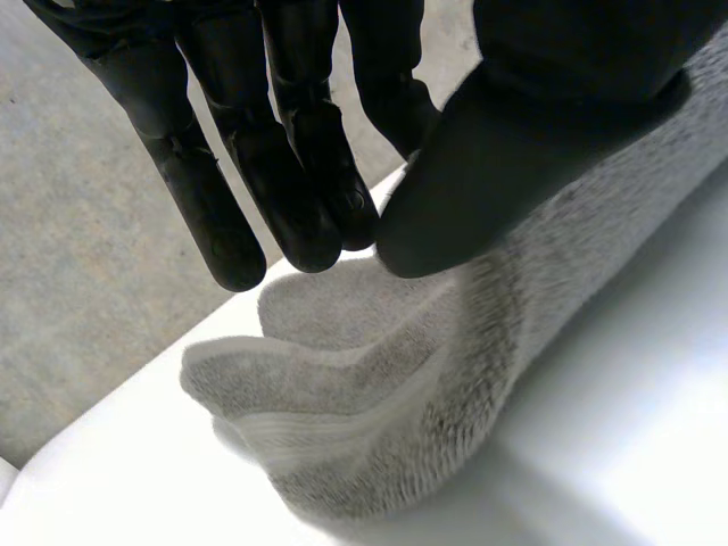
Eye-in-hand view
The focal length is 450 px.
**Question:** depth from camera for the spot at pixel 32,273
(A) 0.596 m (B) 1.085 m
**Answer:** A

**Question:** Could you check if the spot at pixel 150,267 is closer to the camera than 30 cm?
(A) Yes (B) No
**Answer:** B

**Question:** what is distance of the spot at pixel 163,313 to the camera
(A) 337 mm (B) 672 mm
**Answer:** B

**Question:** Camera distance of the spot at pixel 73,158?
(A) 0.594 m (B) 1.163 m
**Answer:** A

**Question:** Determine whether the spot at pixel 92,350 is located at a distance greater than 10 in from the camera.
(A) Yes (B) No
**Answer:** A

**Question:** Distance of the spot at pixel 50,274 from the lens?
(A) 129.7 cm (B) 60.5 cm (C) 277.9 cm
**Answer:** B

